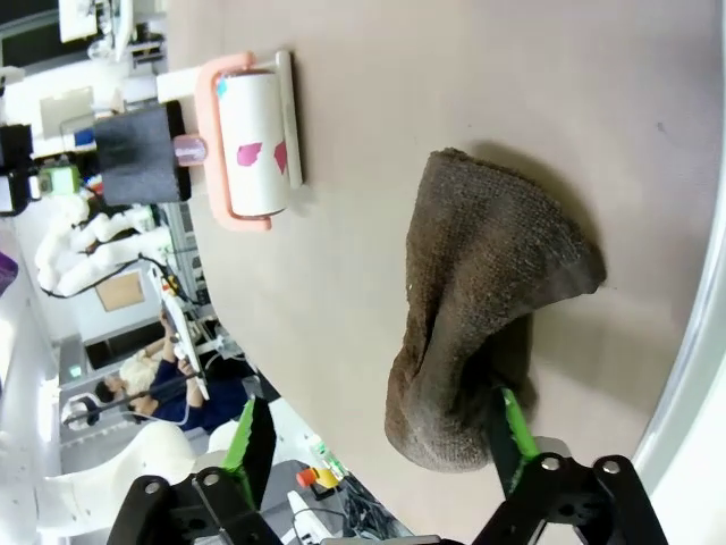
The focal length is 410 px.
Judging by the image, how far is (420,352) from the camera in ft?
0.600

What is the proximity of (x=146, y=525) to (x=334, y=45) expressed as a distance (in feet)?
0.872

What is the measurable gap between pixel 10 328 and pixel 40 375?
1.005 m

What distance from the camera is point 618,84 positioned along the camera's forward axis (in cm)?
11.5

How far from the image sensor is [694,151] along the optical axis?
0.100 metres

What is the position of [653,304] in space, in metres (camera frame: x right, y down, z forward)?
(0.109, 0.009, 0.129)

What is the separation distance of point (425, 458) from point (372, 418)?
16.5 cm

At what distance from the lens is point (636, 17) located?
9.8 centimetres

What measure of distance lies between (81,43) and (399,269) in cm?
586.0

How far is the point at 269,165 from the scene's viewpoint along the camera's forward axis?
29.0cm

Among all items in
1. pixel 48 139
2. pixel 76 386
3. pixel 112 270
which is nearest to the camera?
pixel 112 270

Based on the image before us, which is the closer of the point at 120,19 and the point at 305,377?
the point at 305,377

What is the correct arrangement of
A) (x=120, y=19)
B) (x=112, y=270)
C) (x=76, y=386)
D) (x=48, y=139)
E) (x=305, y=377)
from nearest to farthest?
(x=305, y=377)
(x=120, y=19)
(x=112, y=270)
(x=48, y=139)
(x=76, y=386)

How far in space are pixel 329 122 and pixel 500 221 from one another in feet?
0.549

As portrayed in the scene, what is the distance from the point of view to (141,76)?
14.559ft

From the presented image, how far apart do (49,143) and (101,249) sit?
153.98 inches

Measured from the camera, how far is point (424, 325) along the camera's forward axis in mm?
177

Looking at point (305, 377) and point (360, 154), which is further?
point (305, 377)

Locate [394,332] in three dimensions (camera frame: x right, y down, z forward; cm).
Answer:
(2.1, 3.5, 28.4)

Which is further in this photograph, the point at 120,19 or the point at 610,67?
the point at 120,19

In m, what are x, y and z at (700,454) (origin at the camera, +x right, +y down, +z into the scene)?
(0.137, 0.070, 0.117)

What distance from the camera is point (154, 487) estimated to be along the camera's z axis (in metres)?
0.091

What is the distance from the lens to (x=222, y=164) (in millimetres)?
296
